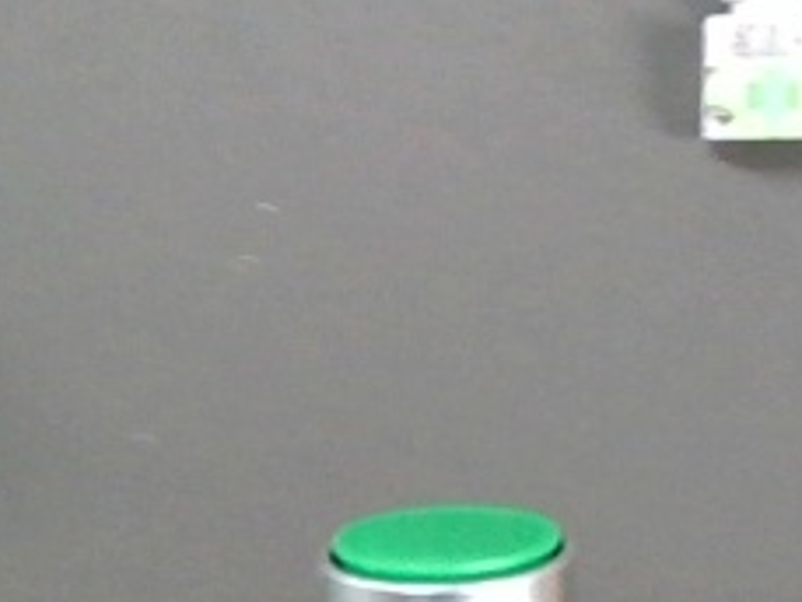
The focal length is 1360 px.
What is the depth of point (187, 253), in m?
0.43
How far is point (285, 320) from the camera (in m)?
0.44
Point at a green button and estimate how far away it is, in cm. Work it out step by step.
Location: (457, 540)
Edges: (334, 544), (562, 544)
Apparent span = 562 − 334 = 228 px
Real span ≈ 2.5 cm
Distance = focal length × real span ÷ apparent span = 1360 × 2.5 ÷ 228 = 14.9 cm
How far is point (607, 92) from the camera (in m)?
0.41
